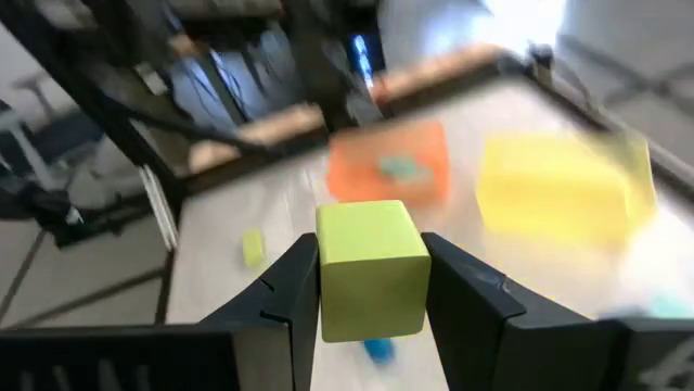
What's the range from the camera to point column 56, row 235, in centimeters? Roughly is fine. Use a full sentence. Point column 56, row 235 has a depth from the camera of 72 cm.
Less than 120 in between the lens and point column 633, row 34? yes
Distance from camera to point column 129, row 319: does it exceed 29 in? yes
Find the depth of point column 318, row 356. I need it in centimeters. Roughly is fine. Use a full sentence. Looking through the camera, point column 318, row 356 is about 44 cm away.
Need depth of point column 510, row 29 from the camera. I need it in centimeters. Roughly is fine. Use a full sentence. The distance between the lens and point column 510, row 29 is 248 cm.
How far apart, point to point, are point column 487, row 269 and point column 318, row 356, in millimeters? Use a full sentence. From point column 487, row 269 to point column 318, row 356 it is 404 mm.
